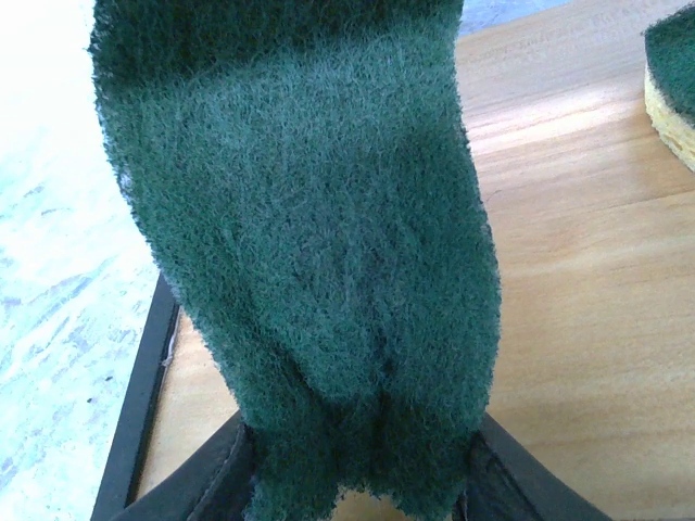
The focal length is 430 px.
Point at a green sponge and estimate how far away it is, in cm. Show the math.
Position in the image: (286, 140)
Edges: (164, 274), (489, 229)
Size in the image = sqrt((489 - 164)**2 + (274 - 229)**2) = 328 px
True size ~ 5.6 cm
Distance from the camera = focal length * true size / size in the image = 430 * 5.6 / 328 = 7.3 cm
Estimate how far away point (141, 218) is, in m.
0.07
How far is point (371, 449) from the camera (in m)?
0.08
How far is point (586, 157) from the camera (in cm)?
13.6
